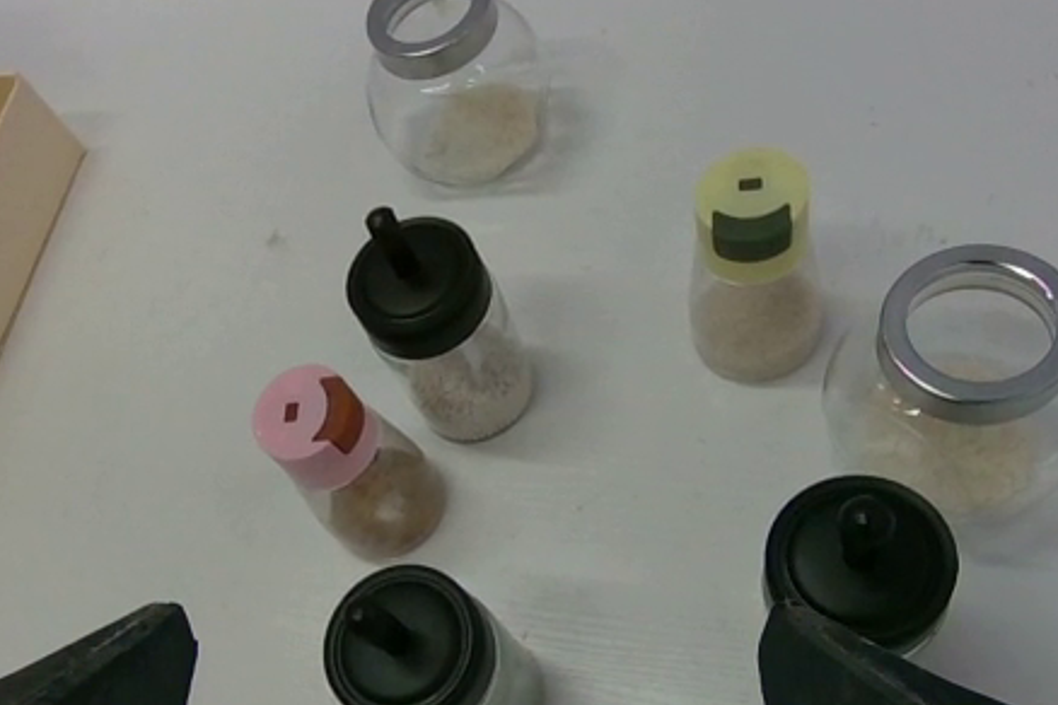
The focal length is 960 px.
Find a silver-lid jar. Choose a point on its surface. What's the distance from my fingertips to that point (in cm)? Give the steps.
Where the fingertips would meet: at (470, 620), depth: about 14.9 cm
Silver-lid jar: at (460, 80), depth: about 49.6 cm
Ahead = object depth - fingertip depth = 49.6 - 14.9 = 34.7 cm
Right of the fingertips: about -0.5 cm
Down from the fingertips: about -23.3 cm
Distance = sqrt(ahead^2 + right^2 + down^2) = sqrt(34.7^2 + (-0.5)^2 + (-23.3)^2) = 41.8 cm
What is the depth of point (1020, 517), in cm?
41.1
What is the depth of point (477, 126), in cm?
52.5
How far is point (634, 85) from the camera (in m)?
0.566
